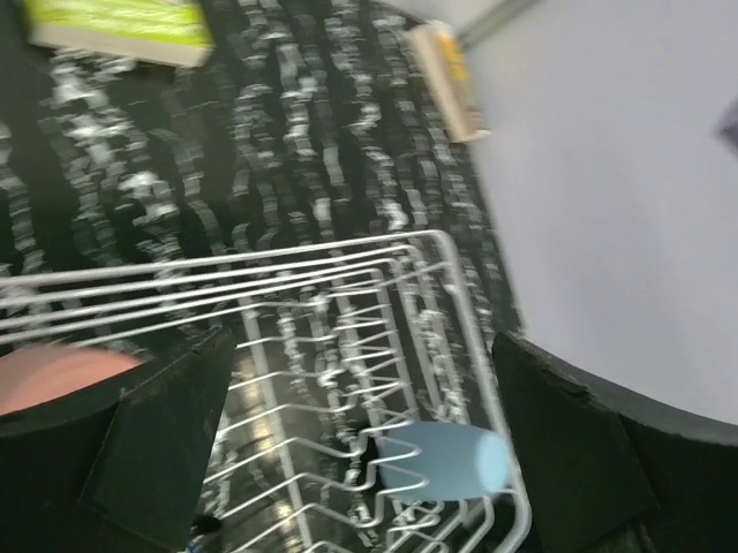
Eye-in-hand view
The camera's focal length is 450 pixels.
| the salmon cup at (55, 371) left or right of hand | left |
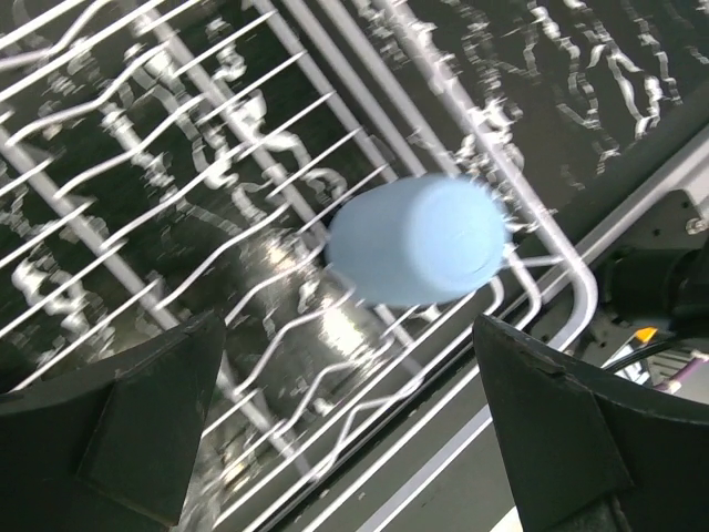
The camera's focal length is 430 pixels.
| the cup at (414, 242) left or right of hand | right |
